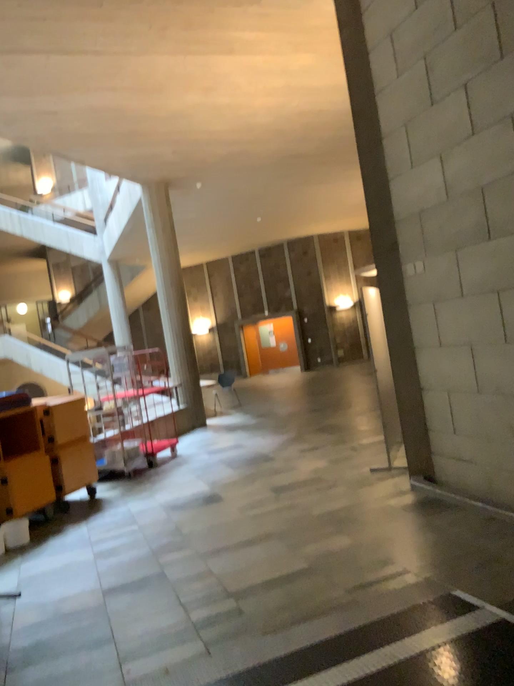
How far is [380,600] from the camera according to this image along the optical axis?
3.29 metres

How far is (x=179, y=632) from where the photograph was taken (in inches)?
131

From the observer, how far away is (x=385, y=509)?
4801 millimetres

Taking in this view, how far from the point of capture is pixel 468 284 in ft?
14.9

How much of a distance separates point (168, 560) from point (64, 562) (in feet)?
3.19

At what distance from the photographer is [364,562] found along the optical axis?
384cm

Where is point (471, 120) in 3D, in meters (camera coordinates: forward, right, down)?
(4.23, 1.57, -1.62)

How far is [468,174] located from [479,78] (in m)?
0.66

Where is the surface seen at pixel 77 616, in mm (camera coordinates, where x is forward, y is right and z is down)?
(3750, -1176, 1794)

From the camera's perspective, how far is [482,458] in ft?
15.1

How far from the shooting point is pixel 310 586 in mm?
3625

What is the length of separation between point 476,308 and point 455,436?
1142mm

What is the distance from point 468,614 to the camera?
297 cm

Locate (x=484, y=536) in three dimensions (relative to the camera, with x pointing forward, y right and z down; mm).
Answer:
(3955, 1558, 1339)

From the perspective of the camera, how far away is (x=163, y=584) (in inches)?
159
